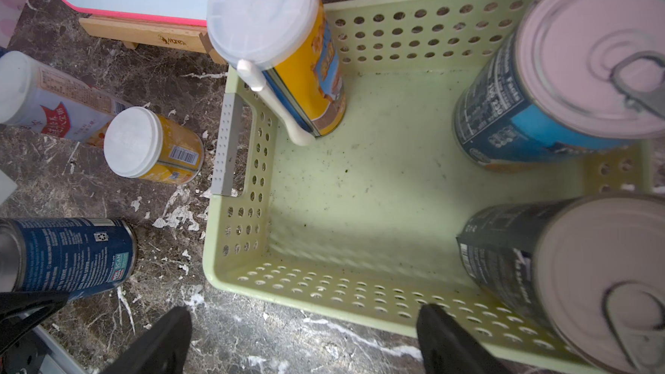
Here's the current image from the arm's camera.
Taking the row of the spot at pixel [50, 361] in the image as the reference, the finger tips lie above it.
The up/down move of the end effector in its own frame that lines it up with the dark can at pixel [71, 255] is 8.5 centimetres down.
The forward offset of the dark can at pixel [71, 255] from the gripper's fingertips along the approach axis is 12.3 centimetres.
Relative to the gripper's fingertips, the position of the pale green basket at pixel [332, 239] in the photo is higher.
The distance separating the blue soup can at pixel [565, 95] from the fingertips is 15.7 centimetres.
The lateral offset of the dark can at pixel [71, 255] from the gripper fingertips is 22.4 centimetres left.
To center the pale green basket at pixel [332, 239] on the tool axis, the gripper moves 3.0 centimetres right and 7.7 centimetres down.
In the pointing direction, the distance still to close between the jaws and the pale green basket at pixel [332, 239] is 13.7 centimetres.
